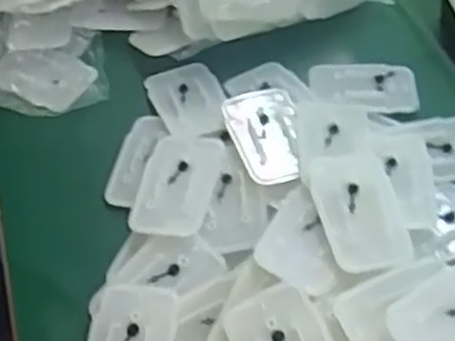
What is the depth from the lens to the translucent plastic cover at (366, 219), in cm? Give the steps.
Edges: (339, 156), (380, 270)
Physical size across the view ≈ 6.6 cm
Apparent size = √((380 − 339)² + (270 − 156)²) = 121 px
Focal length ≈ 730 px
Distance = focal length × physical size ÷ apparent size = 730 × 6.6 ÷ 121 = 39.8 cm
